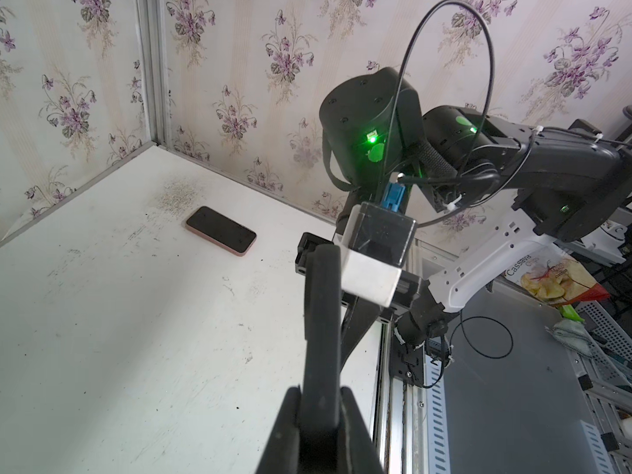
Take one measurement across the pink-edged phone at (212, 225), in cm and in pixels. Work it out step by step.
True span ≈ 15.2 cm
Edges: (191, 214), (250, 246)
Span in pixels = √((250 − 191)² + (246 − 214)²) = 67 px
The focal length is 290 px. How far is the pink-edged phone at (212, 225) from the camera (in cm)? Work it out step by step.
Distance from the camera = focal length × true span ÷ span in pixels = 290 × 15.2 ÷ 67 = 65.8 cm
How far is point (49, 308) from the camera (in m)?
0.470
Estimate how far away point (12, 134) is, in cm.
51.3
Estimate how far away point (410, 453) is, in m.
0.493
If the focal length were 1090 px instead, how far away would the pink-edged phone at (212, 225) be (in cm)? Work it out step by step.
Distance from the camera = focal length × true span ÷ span in pixels = 1090 × 15.2 ÷ 67 = 247.3 cm
